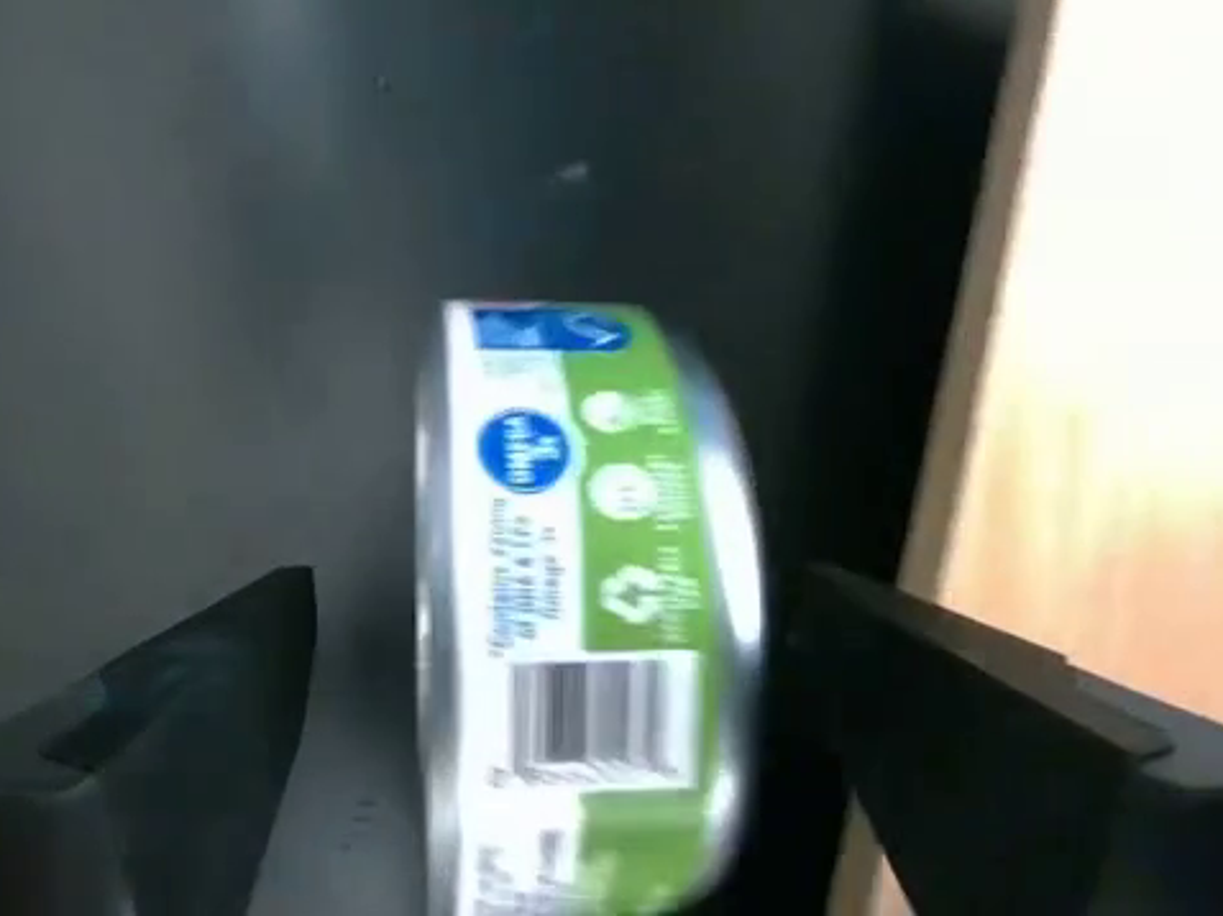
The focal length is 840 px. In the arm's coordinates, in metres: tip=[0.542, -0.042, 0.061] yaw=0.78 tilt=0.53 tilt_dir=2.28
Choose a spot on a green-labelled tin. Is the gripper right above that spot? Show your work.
Green-labelled tin: pixel (589, 597)
Going straight down, the gripper lands at: (569, 600)
Offset right in the image ≈ -0.001 m
Offset up in the image ≈ 0.000 m
Image right, in the arm's axes = (cos(yaw), sin(yaw)) = (cos(0.78), sin(0.78)) = (0.711, 0.703)
Image up, in the arm's axes = (-sin(yaw), cos(yaw)) = (-0.703, 0.711)
Move = offset right × image right + offset up × image up = -0.001 × (0.711, 0.703) + 0.000 × (-0.703, 0.711) = (-0.001, -0.001) m
Target = tip + move = (0.542, -0.042) + (-0.001, -0.001) = (0.541, -0.043) m
Length of the move = √((-0.001)² + (-0.001)²) = 0.001 m
Lined up (within 0.02 m)? 0.001 < 0.02, so yes
